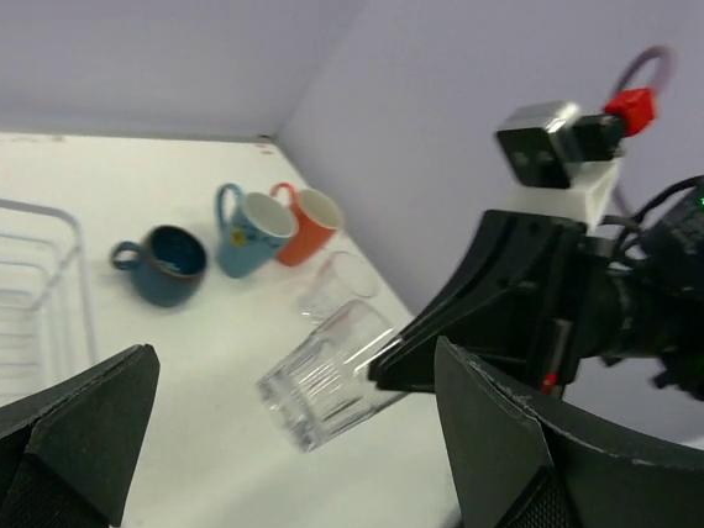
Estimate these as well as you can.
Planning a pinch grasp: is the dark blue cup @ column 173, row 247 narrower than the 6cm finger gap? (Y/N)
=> N
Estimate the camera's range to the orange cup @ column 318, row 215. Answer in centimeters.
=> 73.7cm
